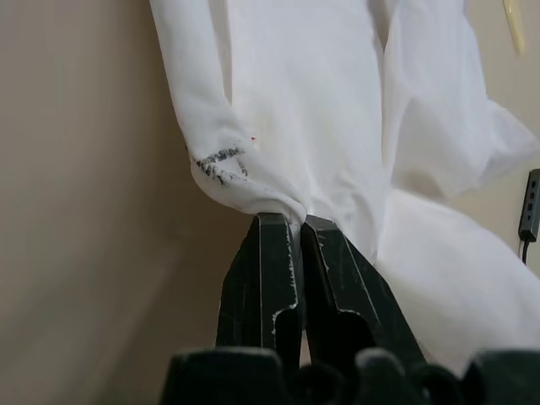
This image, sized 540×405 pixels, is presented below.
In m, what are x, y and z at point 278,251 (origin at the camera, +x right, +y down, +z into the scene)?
(0.003, 0.011, 0.070)

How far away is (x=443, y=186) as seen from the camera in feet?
0.659

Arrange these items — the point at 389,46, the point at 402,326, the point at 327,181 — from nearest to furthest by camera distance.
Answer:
1. the point at 402,326
2. the point at 327,181
3. the point at 389,46

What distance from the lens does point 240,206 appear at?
8.6cm

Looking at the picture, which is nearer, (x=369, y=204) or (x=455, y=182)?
(x=369, y=204)

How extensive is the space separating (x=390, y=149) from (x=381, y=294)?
132 mm

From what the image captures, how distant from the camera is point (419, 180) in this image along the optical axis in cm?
19.8

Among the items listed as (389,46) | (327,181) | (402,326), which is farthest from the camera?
(389,46)

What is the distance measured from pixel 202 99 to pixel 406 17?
0.538ft

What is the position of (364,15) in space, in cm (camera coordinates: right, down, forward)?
(5.5, -10.4, 18.5)

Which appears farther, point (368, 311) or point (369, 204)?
point (369, 204)

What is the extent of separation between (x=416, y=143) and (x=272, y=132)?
107 mm

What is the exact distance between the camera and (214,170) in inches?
3.34

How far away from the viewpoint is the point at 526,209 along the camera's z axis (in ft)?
1.296

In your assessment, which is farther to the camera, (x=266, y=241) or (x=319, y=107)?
(x=319, y=107)

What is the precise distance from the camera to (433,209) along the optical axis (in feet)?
0.609

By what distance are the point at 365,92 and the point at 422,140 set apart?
4.7 cm

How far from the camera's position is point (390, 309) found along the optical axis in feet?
0.202

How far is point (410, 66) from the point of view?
0.620 feet

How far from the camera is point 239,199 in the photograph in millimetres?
85

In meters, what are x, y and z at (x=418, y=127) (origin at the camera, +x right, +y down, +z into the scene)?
(0.086, -0.041, 0.185)

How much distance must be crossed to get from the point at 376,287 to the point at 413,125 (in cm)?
14.7

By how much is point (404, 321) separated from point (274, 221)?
0.034m
